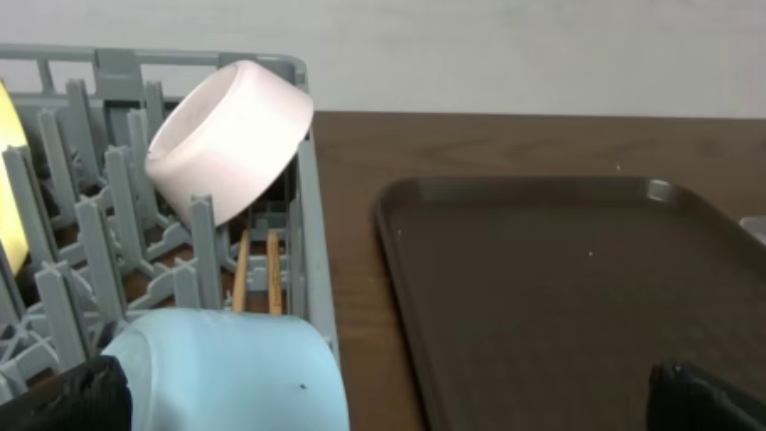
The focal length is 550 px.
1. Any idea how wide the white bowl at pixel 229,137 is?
roughly 10.3 cm
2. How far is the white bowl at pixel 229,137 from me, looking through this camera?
I'd estimate 31.2 cm.
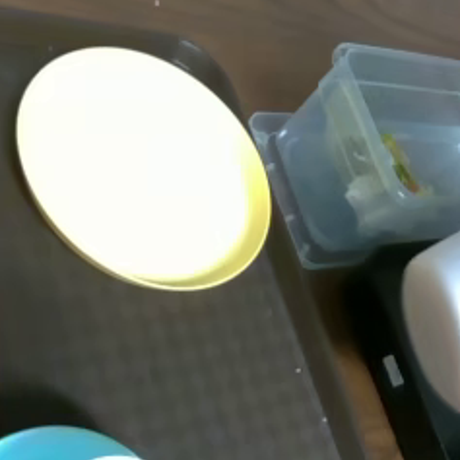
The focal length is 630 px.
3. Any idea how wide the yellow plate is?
roughly 18.5 cm
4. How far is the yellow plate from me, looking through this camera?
I'd estimate 43.8 cm.
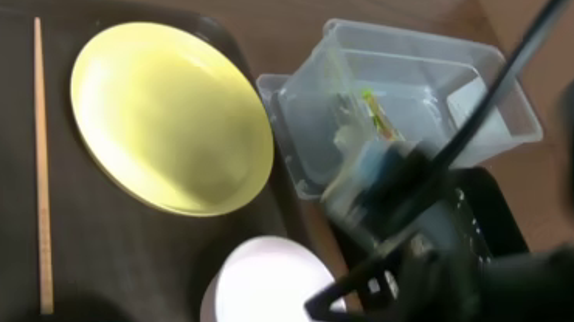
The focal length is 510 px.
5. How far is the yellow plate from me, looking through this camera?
I'd estimate 43.8 cm.
